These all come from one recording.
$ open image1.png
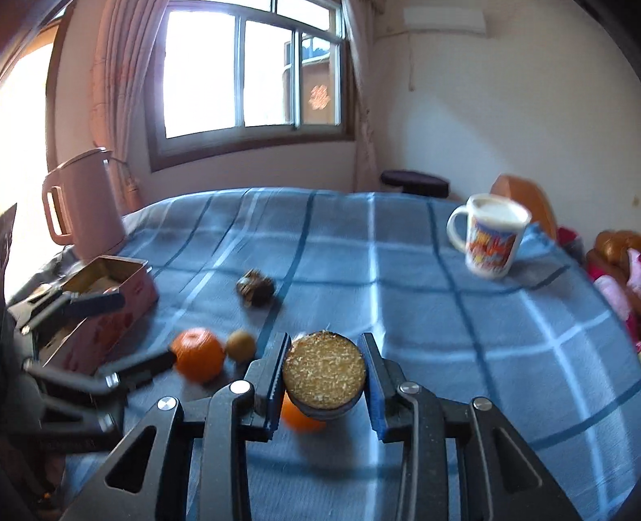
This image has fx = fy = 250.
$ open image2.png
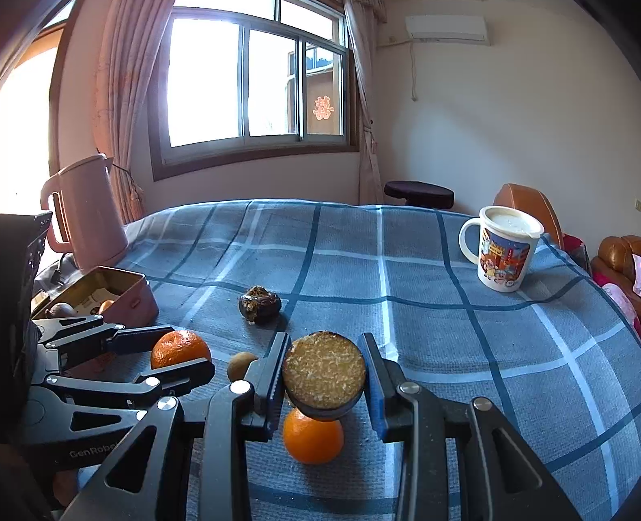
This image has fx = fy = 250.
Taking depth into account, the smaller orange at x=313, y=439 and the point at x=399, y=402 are 72 mm apart.
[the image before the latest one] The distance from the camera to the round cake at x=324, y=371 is 89 mm.
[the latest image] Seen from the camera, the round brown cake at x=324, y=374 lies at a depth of 87 mm.
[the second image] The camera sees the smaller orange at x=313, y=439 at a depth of 110 mm.
